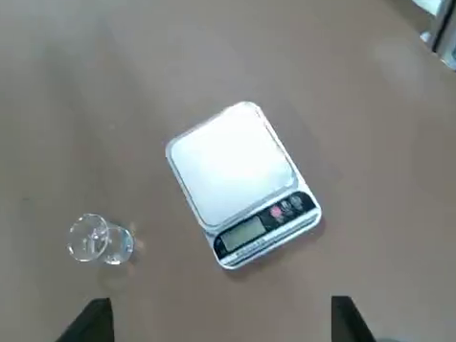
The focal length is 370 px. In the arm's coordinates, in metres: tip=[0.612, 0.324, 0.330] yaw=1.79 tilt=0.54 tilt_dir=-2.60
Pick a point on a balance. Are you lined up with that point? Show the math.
Balance: pixel (251, 200)
Spot straight below the gripper: (290, 314)
Offset right in the image ≈ -0.040 m
Offset up in the image ≈ 0.135 m
Image right, in the arm's axes = (cos(yaw), sin(yaw)) = (cos(1.79), sin(1.79)) = (-0.217, 0.976)
Image up, in the arm's axes = (-sin(yaw), cos(yaw)) = (-0.976, -0.217)
Move = offset right × image right + offset up × image up = -0.040 × (-0.217, 0.976) + 0.135 × (-0.976, -0.217) = (-0.123, -0.068) m
Goal = tip + move = (0.612, 0.324) + (-0.123, -0.068) = (0.489, 0.256) m
Distance to move = √((-0.123)² + (-0.068)²) = 0.141 m
Lined up (within 0.02 m)? 0.141 ≥ 0.02, so no
